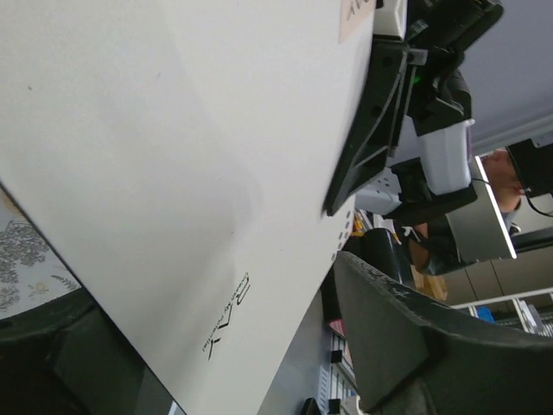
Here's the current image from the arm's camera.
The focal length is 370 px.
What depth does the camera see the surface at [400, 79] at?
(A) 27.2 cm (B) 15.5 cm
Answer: A
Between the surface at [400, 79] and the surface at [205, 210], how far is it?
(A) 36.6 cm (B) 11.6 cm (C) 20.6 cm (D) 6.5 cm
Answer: C
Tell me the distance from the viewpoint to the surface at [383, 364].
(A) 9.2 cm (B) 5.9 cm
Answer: A
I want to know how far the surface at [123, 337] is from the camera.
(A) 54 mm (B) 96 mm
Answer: B
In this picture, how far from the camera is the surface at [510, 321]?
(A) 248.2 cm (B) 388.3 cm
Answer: B
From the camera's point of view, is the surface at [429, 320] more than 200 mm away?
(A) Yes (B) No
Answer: B
